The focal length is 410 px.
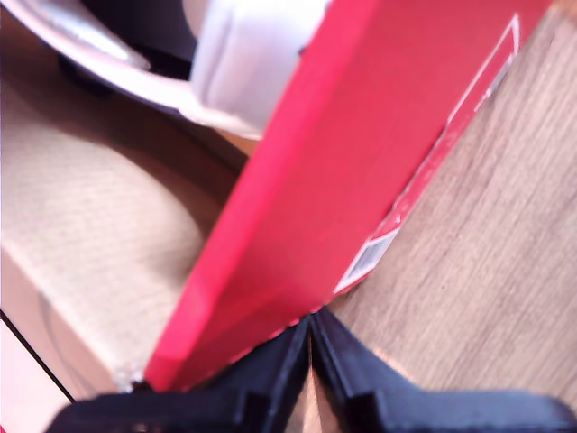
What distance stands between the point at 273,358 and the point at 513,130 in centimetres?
8.9

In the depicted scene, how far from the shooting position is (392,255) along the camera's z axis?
13.4cm

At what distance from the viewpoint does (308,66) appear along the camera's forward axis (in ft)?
0.179

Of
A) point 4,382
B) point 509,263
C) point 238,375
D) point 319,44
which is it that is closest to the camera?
point 319,44

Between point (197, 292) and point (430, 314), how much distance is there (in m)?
0.090

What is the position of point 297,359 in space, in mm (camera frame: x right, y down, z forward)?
(0, 33, 99)

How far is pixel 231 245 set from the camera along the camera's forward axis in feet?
0.201

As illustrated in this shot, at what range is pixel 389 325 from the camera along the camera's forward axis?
0.138 m

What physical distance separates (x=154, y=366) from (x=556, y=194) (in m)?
0.107

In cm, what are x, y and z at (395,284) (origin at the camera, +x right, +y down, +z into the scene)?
(3.2, 2.0, 13.5)

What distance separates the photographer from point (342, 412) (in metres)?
0.079

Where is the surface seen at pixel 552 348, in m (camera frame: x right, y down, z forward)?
(0.071, 0.035, 0.115)

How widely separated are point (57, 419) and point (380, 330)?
0.104m

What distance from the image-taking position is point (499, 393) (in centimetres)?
5.7

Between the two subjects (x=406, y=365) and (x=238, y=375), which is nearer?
(x=238, y=375)

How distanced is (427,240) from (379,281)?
0.022 metres

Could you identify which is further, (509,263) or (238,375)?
(509,263)

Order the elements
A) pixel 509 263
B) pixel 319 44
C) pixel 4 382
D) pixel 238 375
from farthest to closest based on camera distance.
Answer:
pixel 4 382 → pixel 509 263 → pixel 238 375 → pixel 319 44

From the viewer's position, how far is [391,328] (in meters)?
0.137

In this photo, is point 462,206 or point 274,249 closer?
point 274,249

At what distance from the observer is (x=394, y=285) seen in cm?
13.5

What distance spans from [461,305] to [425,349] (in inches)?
0.76

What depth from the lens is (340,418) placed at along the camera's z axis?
0.269 ft
